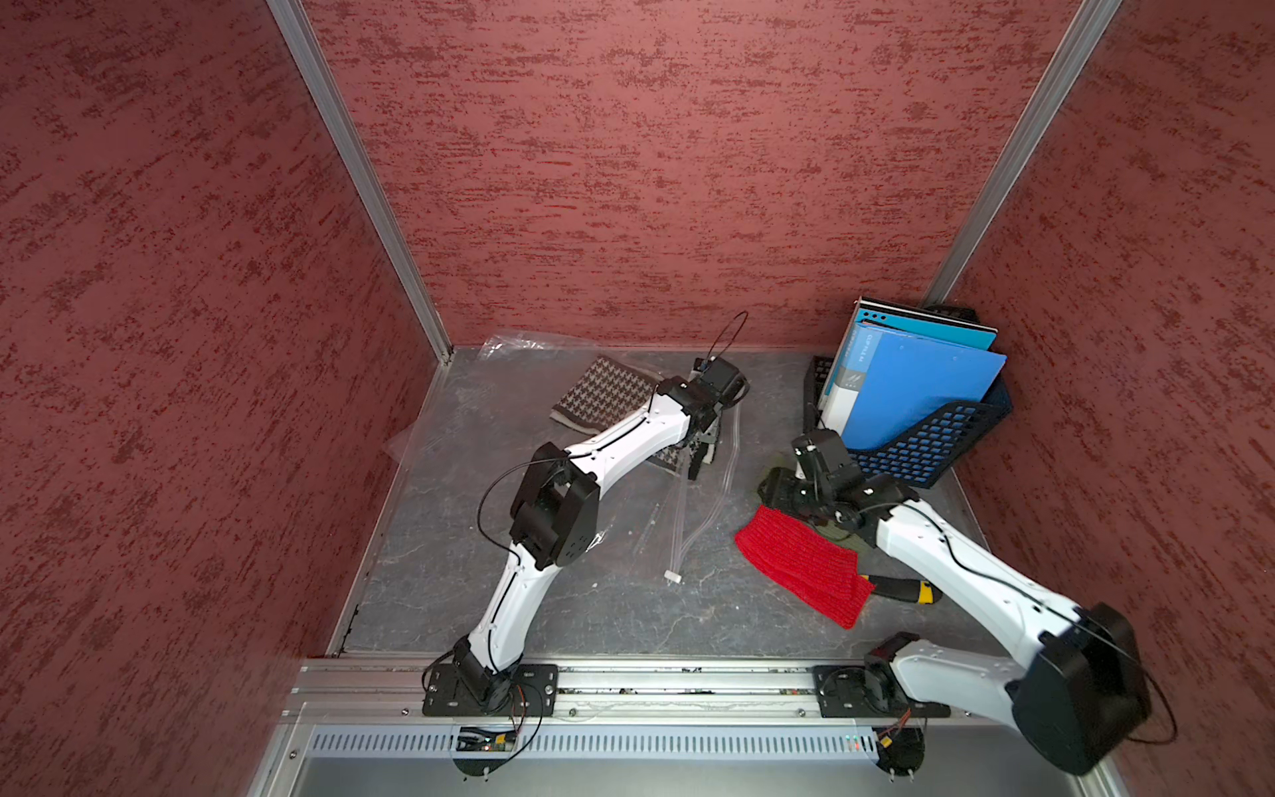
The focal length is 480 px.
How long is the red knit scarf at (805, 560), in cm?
24.4
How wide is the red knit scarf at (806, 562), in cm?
12.3
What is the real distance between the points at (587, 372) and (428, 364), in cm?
42.2
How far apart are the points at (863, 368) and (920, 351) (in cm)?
9.5
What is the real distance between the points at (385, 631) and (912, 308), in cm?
108.7
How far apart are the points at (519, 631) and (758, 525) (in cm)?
47.5
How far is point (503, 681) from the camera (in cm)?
66.1
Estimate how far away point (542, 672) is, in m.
0.767
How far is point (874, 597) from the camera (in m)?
0.850
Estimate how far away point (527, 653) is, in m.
0.793
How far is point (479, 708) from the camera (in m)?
0.679
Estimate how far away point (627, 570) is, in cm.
87.9
